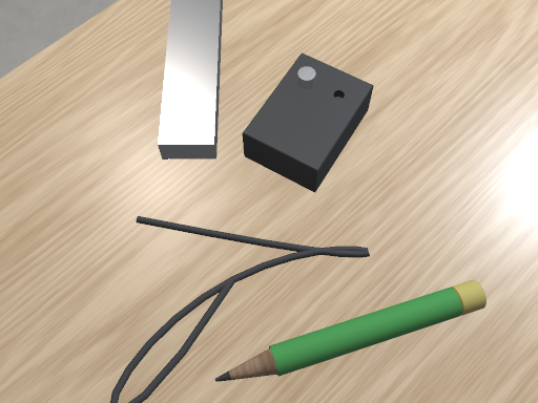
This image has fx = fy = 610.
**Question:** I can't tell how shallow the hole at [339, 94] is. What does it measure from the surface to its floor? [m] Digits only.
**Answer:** 0.006

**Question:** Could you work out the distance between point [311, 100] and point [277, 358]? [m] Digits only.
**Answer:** 0.137

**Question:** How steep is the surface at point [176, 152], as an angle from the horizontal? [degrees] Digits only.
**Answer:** 90

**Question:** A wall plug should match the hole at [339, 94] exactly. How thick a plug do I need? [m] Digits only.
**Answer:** 0.006

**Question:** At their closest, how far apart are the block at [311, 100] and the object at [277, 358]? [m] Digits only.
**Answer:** 0.073

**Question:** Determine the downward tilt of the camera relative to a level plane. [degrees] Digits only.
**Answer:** 63

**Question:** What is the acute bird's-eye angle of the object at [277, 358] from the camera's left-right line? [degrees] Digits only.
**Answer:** 18

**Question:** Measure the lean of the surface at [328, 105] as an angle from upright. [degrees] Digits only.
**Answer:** 90

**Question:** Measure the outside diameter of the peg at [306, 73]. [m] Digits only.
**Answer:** 0.010

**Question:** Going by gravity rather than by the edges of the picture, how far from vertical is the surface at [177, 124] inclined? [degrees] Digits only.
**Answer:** 90

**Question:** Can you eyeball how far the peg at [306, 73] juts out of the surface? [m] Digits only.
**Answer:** 0.008

